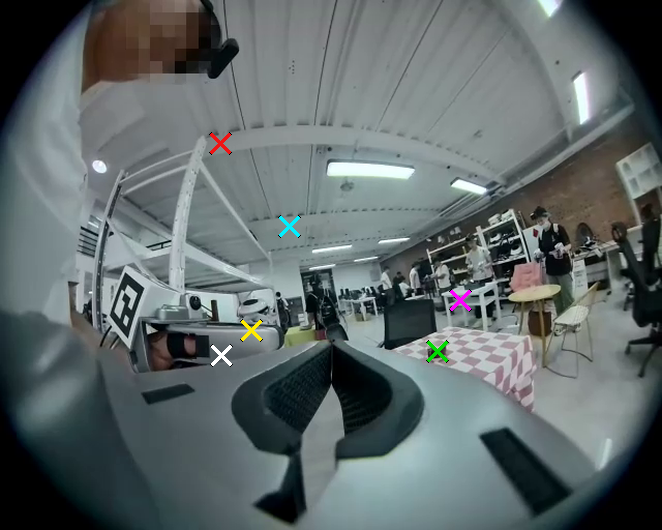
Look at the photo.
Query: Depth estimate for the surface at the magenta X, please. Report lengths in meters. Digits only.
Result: 2.26
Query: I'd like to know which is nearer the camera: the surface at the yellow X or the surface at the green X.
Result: surface at the yellow X
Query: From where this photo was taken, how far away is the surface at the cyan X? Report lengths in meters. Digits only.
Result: 3.18
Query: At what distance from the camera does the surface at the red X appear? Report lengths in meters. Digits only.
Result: 1.15
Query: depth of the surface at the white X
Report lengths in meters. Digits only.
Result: 0.11
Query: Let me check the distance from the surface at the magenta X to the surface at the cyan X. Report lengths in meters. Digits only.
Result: 3.60
